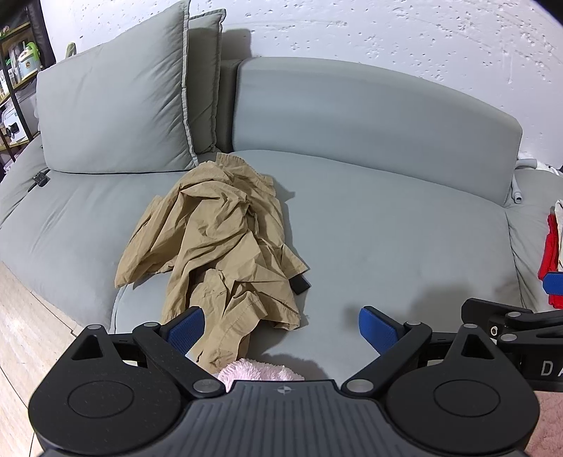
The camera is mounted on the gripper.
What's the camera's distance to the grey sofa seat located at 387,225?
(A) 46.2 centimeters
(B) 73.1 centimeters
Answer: (A) 46.2 centimeters
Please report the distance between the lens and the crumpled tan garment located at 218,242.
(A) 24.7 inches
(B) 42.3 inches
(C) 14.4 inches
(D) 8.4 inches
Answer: (C) 14.4 inches
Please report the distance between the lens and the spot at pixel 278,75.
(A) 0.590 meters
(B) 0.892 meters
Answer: (A) 0.590 meters
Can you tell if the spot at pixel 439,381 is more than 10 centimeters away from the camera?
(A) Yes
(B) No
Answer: (B) No
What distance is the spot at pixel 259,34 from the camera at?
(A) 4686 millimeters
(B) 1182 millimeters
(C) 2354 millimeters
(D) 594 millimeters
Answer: (D) 594 millimeters
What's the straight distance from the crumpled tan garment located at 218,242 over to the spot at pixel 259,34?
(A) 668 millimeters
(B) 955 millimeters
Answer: (A) 668 millimeters
